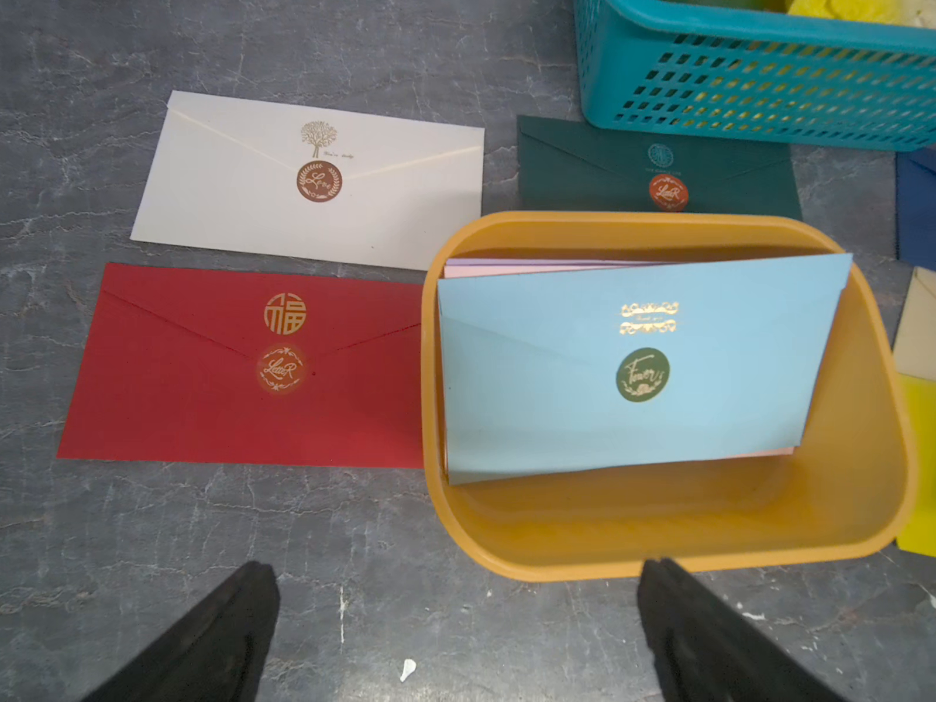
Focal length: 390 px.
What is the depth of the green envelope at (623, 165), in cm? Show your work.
Actual size ≈ 21.6 cm
Endpoints: (519, 162), (792, 172)
Size in the image = √((792 − 519)² + (172 − 162)²) = 273 px
Distance = focal length × actual size ÷ size in the image = 390 × 21.6 ÷ 273 = 30.9 cm
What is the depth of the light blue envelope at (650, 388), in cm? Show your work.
Actual size ≈ 11.0 cm
Endpoints: (643, 267), (655, 462)
Size in the image = √((655 − 643)² + (462 − 267)²) = 195 px
Distance = focal length × actual size ÷ size in the image = 390 × 11.0 ÷ 195 = 22.0 cm
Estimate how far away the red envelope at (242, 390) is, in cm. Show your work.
Actual size ≈ 10.9 cm
Endpoints: (240, 462), (246, 272)
Size in the image = √((246 − 240)² + (462 − 272)²) = 190 px
Distance = focal length × actual size ÷ size in the image = 390 × 10.9 ÷ 190 = 22.4 cm
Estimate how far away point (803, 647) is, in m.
0.233
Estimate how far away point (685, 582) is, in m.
0.081
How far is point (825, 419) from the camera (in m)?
0.229
